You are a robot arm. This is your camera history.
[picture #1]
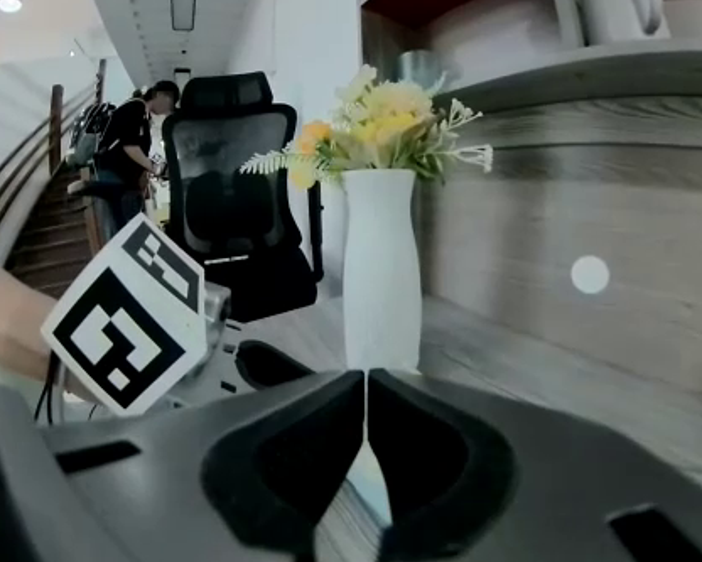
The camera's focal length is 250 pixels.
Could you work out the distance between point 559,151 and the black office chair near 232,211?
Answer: 940 mm
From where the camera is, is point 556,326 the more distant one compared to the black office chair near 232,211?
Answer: no
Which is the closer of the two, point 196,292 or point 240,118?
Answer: point 196,292
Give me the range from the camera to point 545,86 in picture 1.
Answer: 173 mm
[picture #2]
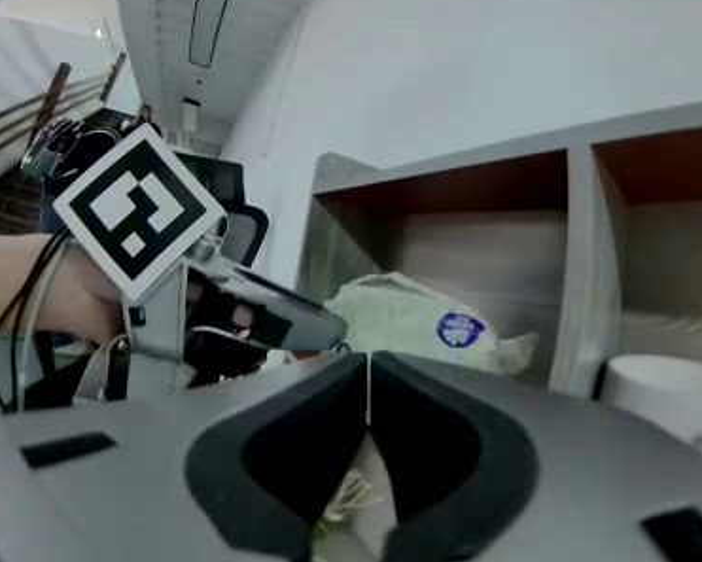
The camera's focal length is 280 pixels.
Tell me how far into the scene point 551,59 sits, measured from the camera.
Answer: 202 mm
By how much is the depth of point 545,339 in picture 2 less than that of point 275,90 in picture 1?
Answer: 833 mm
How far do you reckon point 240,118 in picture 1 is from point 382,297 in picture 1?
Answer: 972 mm
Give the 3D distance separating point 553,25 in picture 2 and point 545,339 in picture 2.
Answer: 338 mm
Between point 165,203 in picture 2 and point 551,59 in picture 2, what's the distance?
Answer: 371 mm
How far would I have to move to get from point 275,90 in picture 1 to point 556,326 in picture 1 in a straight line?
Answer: 1467 mm
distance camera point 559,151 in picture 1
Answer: 240 mm
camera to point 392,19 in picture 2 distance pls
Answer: 459 mm
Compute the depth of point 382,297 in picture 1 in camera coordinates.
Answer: 253 mm
